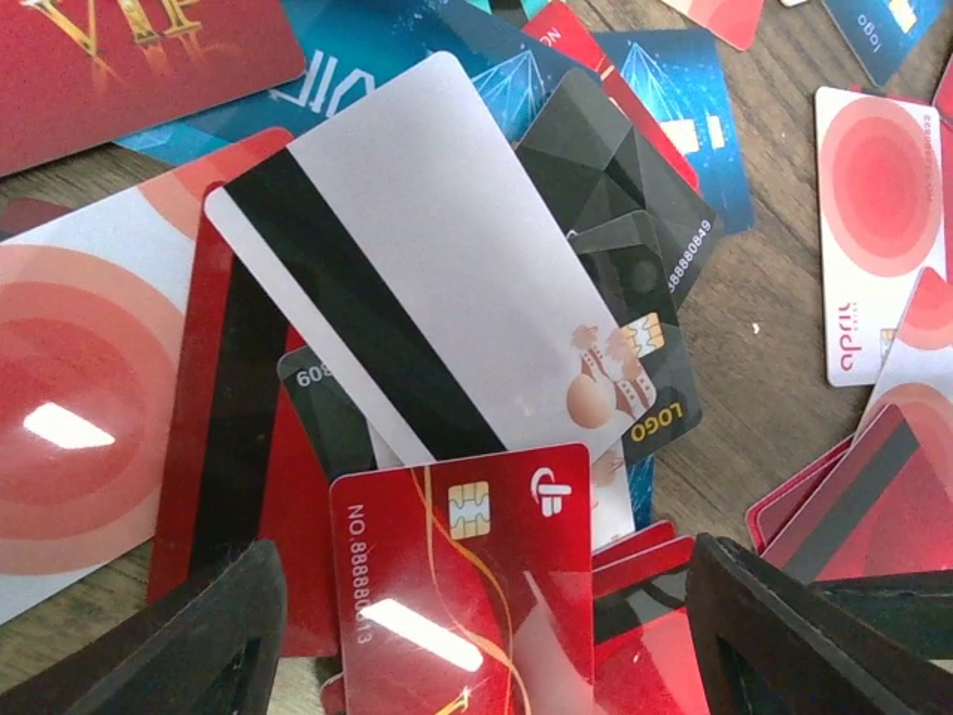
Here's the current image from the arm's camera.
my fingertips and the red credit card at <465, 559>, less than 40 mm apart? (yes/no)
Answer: yes
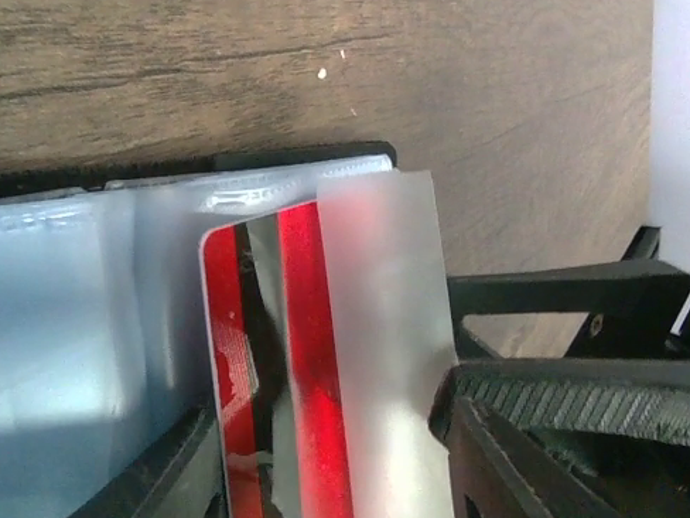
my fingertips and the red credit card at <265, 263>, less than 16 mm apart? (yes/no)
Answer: no
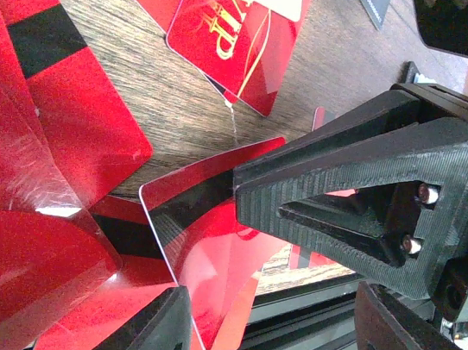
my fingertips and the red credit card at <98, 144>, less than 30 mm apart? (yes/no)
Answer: no
